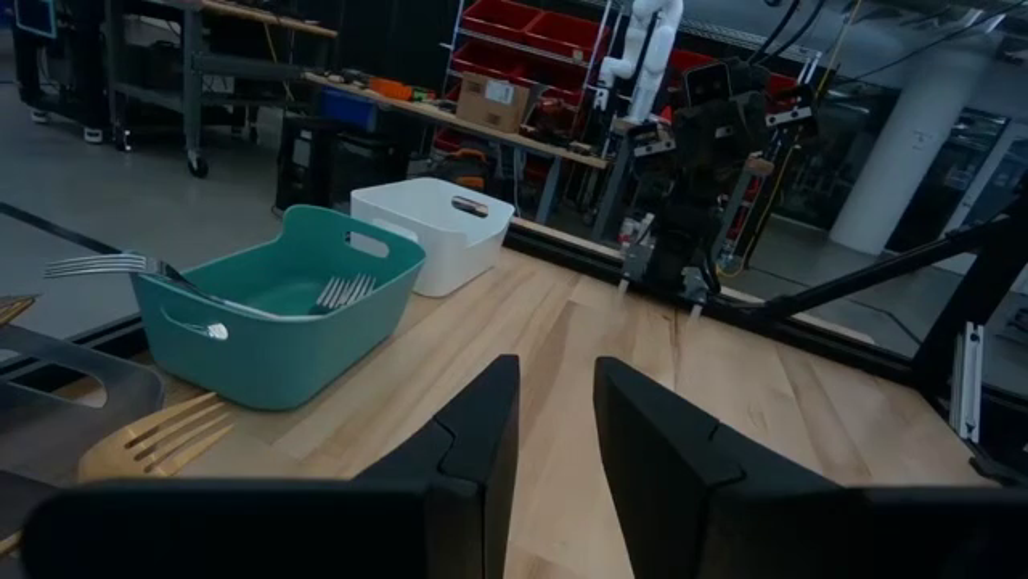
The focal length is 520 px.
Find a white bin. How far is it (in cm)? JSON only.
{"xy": [455, 238], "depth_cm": 54.1}
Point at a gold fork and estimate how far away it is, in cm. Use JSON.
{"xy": [148, 451], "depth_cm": 20.7}
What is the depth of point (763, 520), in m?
0.048
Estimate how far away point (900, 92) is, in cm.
437.9
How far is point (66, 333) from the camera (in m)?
1.628
